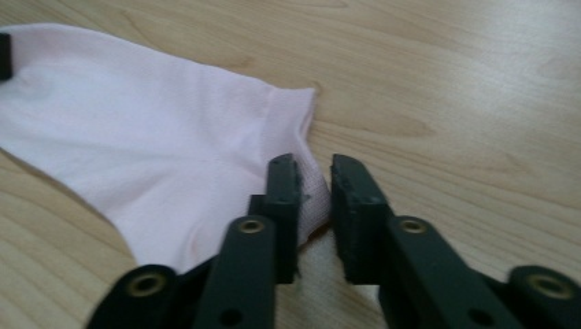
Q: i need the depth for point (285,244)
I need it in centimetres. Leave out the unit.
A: 7.2
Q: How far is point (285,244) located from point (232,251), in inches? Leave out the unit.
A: 0.6
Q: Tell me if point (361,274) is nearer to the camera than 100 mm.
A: yes
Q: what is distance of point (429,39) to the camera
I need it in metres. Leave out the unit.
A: 0.150
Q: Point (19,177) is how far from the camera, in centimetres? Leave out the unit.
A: 12.5
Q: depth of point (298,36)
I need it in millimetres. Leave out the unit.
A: 159
